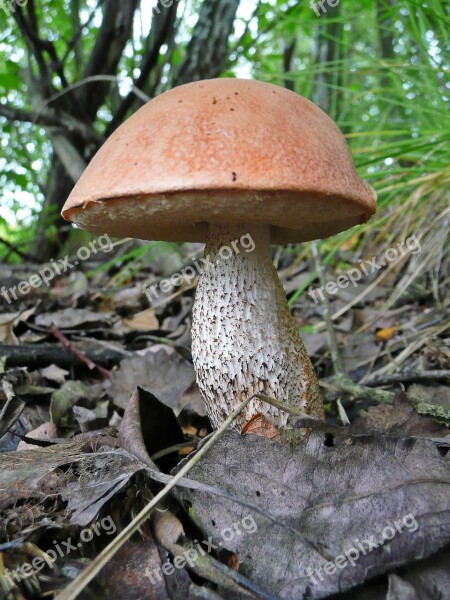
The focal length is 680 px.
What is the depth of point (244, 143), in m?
0.20
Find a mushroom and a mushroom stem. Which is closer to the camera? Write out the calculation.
Mushroom: at (221, 205), depth ~ 21.1 cm
Mushroom stem: at (248, 334), depth ~ 24.6 cm
Comparison: 21.1 < 24.6
Answer: mushroom
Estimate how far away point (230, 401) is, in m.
0.25
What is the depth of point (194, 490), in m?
0.21
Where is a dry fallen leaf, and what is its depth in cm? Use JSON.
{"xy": [142, 321], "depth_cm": 38.5}
